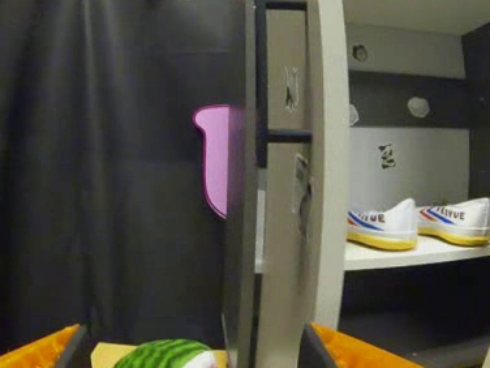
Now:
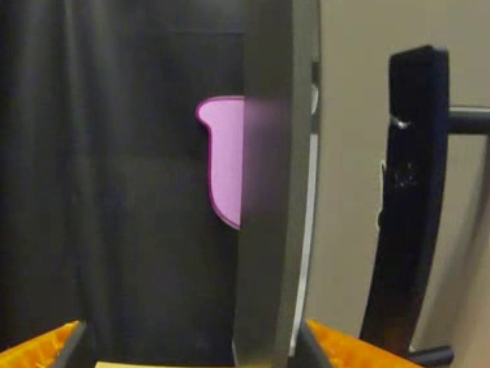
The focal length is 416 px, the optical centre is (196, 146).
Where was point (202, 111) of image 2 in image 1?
[198, 117]
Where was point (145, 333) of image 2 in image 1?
[144, 315]
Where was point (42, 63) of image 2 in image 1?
[64, 75]
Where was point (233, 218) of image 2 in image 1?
[222, 209]
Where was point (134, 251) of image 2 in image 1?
[137, 242]
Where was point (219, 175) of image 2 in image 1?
[211, 172]
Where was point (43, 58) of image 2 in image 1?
[65, 71]
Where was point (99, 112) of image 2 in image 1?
[110, 119]
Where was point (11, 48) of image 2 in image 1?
[40, 60]
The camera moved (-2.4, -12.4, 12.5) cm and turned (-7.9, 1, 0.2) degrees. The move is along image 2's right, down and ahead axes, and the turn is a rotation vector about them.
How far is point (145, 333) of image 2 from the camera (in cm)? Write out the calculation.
Match in image 1: (144, 315)
Lens distortion: too large to triangulate
Estimated depth ≈ 85.1 cm
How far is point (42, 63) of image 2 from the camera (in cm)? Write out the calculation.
Match in image 1: (64, 75)
Lens distortion: too large to triangulate
Estimated depth ≈ 73.4 cm
